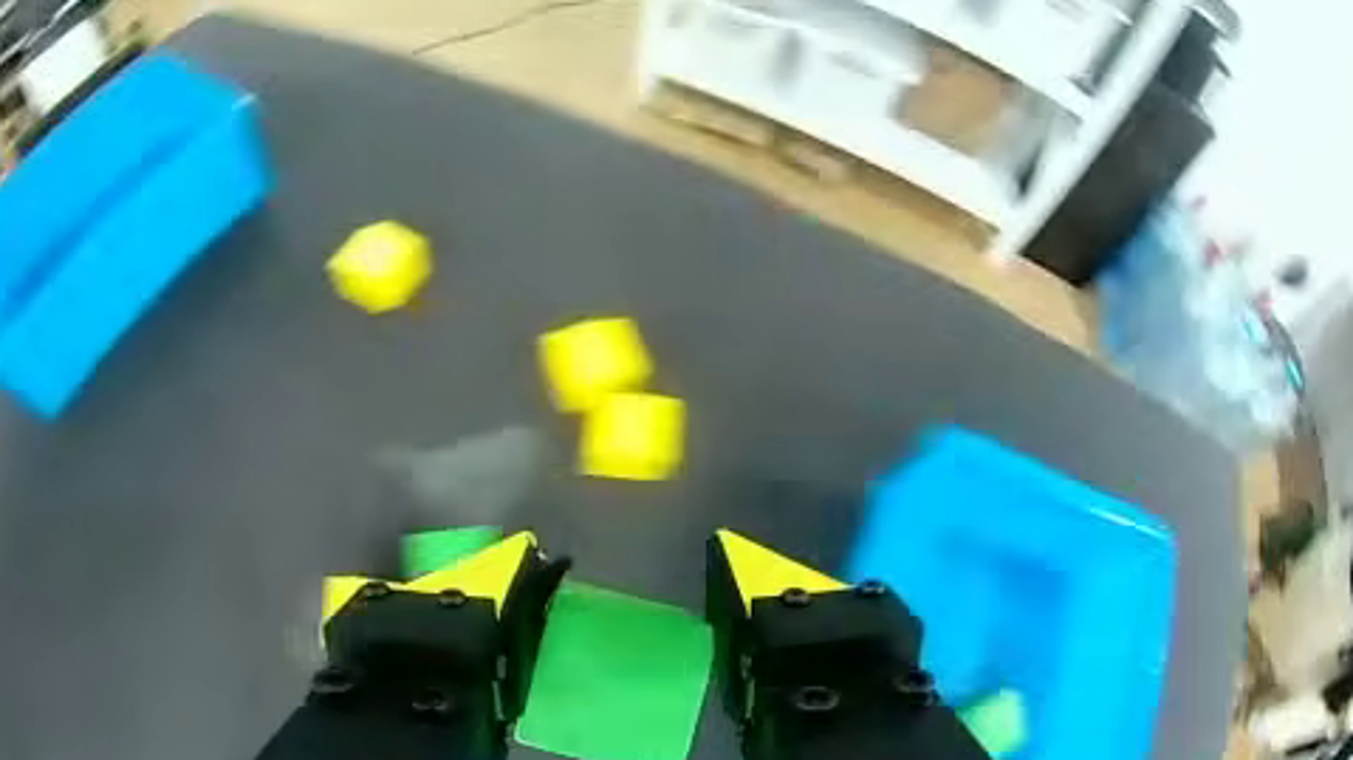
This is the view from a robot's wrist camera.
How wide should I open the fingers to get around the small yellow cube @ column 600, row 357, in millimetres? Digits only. 49
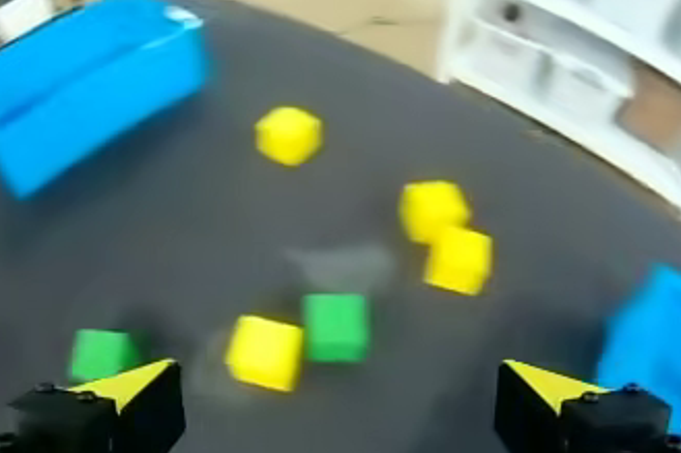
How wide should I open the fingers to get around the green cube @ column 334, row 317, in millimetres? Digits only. 34
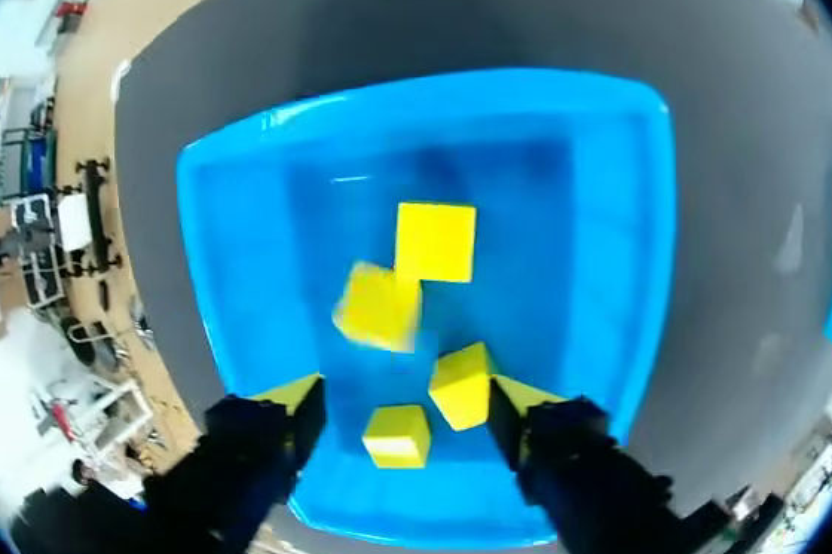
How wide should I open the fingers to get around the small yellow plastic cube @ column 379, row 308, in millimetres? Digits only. 33
